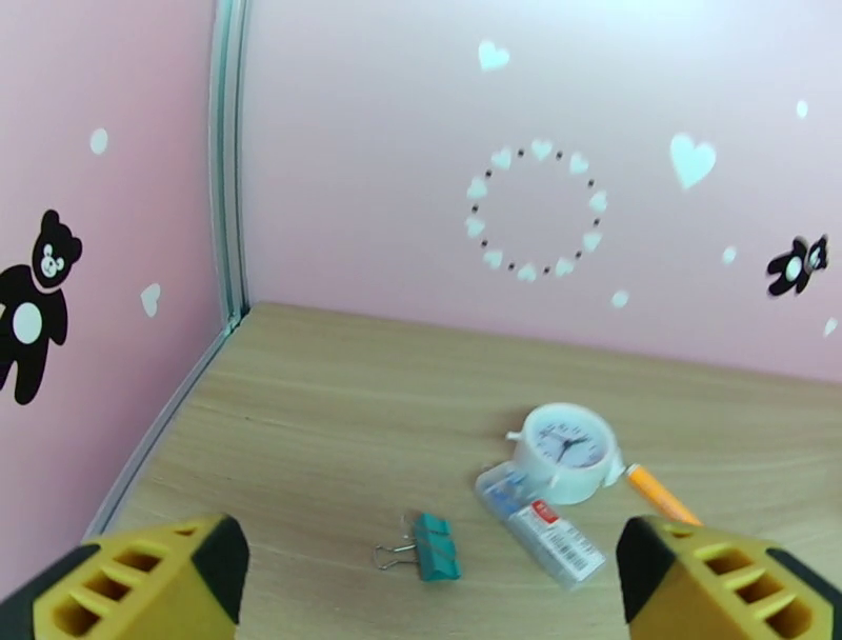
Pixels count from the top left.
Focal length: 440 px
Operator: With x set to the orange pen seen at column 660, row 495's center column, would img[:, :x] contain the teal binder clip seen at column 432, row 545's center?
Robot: Yes.
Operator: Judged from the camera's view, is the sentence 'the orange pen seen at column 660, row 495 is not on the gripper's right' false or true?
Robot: False.
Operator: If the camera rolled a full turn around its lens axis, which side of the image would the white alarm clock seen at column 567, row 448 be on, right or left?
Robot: Right.
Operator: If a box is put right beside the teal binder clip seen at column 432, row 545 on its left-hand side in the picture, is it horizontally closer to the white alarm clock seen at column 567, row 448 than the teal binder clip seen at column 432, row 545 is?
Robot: No.
